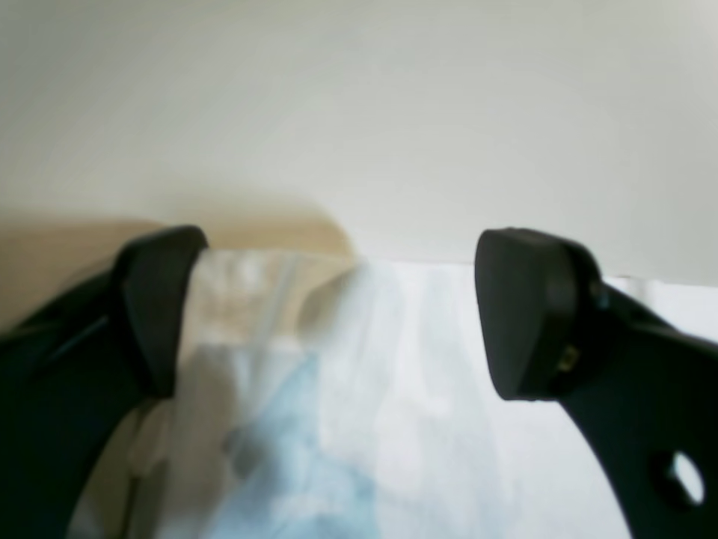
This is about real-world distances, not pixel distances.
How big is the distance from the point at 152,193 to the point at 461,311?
0.109 m

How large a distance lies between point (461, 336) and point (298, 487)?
0.246 feet

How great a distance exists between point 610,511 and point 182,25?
246 millimetres

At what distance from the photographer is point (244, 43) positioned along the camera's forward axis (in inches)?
4.87

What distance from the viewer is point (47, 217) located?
99 millimetres

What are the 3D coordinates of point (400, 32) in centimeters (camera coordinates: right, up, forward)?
(1.5, 8.6, 14.9)

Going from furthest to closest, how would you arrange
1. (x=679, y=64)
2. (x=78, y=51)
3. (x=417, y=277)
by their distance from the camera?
(x=679, y=64), (x=417, y=277), (x=78, y=51)

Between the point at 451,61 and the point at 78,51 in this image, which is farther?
the point at 451,61

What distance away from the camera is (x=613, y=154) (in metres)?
0.193

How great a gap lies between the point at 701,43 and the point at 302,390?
0.290 m

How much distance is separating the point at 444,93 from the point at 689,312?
0.170 m

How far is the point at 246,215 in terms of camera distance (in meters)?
0.119

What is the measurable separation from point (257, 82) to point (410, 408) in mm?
116

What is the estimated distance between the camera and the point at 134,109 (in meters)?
0.109

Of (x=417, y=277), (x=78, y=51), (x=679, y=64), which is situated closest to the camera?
(x=78, y=51)

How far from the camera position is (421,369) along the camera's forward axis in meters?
0.142

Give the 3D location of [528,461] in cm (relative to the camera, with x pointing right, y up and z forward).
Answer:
(6.7, -7.6, 16.0)

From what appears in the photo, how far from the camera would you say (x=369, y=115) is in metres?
0.140

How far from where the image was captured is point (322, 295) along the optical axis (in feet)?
0.417

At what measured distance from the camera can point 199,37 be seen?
11.8 centimetres

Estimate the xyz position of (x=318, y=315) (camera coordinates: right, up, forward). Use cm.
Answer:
(-1.2, -1.4, 12.6)

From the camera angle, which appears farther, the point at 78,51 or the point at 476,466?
the point at 476,466

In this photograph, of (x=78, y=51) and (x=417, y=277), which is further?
(x=417, y=277)
